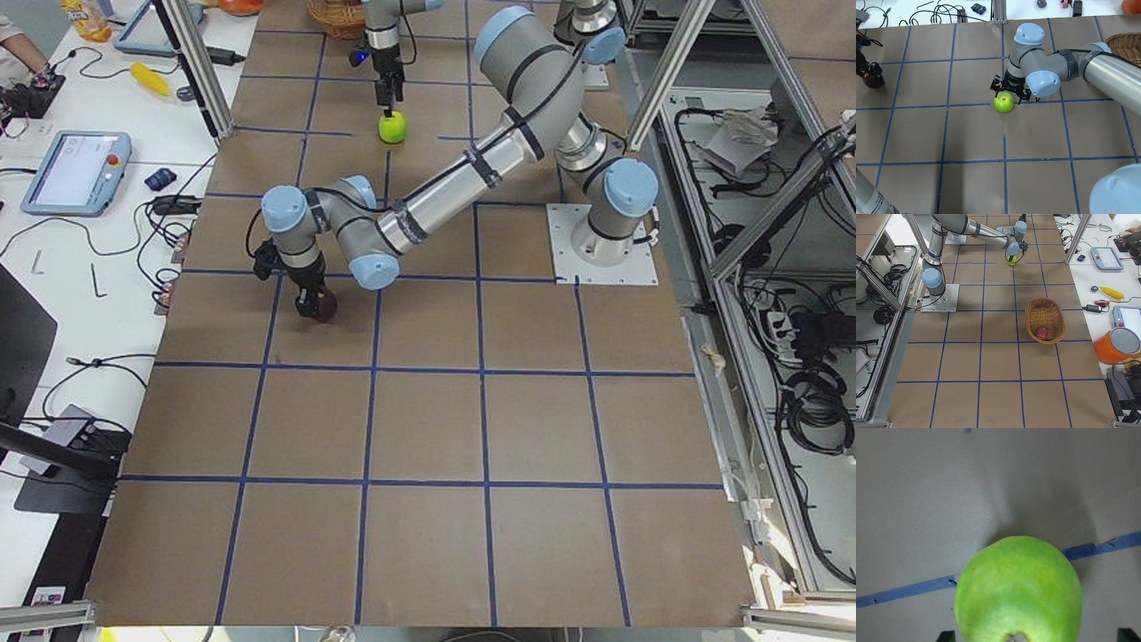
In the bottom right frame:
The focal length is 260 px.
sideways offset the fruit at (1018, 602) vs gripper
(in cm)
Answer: left by 1.0
